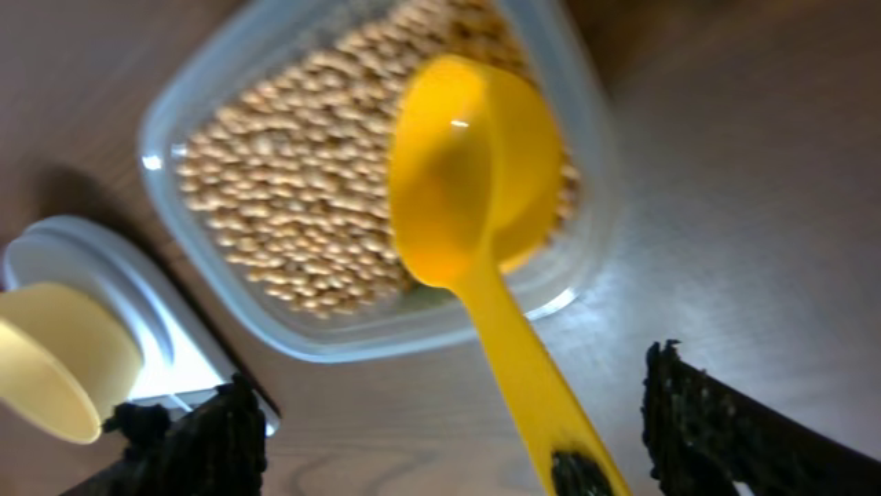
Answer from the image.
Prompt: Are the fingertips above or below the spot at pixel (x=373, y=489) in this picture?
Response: Above.

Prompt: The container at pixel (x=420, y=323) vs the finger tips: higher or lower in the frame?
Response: Higher.

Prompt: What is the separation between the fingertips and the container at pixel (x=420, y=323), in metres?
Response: 0.069 m.

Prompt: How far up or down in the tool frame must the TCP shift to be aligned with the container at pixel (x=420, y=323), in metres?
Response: Down: 0.022 m.

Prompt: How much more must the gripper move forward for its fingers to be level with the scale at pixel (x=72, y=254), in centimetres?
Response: 18.8 cm.

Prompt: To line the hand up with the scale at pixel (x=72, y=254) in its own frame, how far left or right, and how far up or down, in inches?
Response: Left: 9.4 in, then down: 2.1 in.

